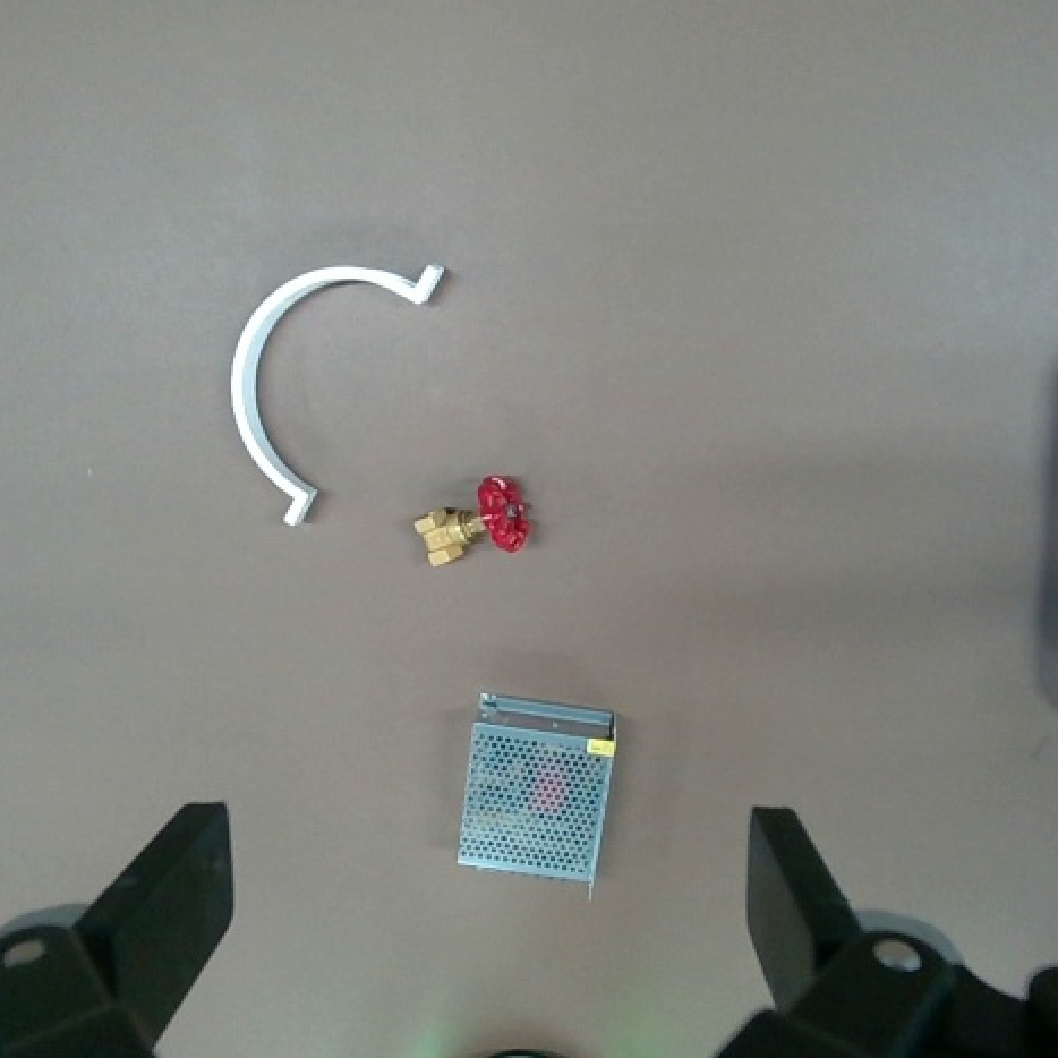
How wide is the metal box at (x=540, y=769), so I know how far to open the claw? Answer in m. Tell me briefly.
The metal box at (x=540, y=769) is approximately 0.098 m in width.
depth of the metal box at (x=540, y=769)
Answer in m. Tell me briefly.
The distance between the lens and the metal box at (x=540, y=769) is 0.612 m.
